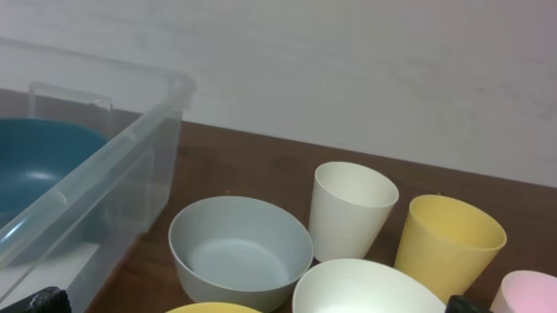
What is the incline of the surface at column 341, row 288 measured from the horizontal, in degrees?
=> 74
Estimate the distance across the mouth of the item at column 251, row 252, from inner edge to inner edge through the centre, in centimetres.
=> 11.2
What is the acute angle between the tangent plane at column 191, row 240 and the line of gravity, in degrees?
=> 20
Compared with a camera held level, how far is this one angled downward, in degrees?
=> 26
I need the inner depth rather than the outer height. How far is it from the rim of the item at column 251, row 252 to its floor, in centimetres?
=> 4.5
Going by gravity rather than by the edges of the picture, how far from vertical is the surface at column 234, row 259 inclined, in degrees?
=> 88
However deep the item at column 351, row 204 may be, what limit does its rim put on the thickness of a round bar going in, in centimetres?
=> 7.0
